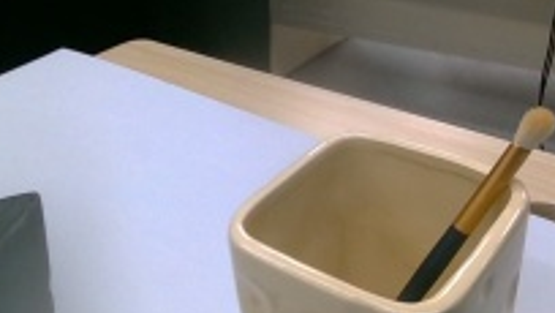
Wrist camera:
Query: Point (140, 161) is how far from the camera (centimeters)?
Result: 45.5 centimeters.
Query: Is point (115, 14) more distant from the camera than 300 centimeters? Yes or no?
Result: No.
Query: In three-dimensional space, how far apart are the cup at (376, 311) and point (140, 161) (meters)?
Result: 0.324 meters.
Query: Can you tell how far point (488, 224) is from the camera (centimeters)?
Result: 20.7 centimeters.
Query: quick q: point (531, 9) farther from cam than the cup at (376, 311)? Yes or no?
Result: Yes.
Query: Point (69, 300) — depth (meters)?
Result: 0.334 meters.
